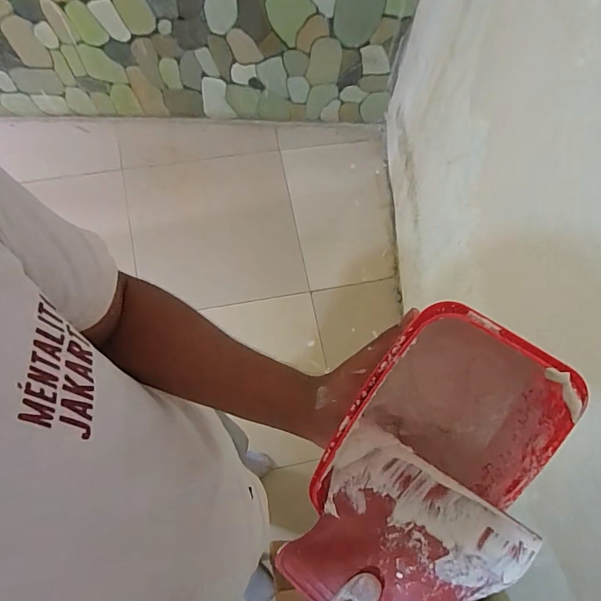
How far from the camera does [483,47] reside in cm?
107.5

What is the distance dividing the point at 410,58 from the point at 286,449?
4.682 feet

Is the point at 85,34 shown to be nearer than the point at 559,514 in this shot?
No

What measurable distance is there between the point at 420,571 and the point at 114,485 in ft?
0.597

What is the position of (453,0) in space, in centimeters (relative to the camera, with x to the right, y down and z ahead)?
(42.7, -80.0, 130.7)

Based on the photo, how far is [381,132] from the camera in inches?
76.48

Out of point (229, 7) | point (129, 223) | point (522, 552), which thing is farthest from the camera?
point (129, 223)

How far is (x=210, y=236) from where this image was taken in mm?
1726

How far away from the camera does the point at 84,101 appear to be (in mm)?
1758

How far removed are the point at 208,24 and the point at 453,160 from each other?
36.36 inches

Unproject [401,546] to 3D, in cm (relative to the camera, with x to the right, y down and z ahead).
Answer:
(5.8, 14.1, 21.9)

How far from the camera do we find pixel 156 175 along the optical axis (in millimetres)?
1795

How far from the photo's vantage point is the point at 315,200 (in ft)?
5.964

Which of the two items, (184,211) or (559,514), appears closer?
(559,514)

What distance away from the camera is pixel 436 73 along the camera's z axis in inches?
55.17

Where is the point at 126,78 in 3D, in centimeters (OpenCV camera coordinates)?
(-60.5, -75.2, 168.0)

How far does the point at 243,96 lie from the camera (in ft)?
5.820

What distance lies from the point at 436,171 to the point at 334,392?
1.177 metres

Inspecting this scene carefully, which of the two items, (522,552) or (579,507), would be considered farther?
(579,507)

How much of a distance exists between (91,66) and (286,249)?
887mm

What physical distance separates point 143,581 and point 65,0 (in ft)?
5.435

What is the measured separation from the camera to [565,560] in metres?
0.623

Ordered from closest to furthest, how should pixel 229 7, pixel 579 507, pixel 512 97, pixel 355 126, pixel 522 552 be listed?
pixel 522 552
pixel 579 507
pixel 512 97
pixel 229 7
pixel 355 126
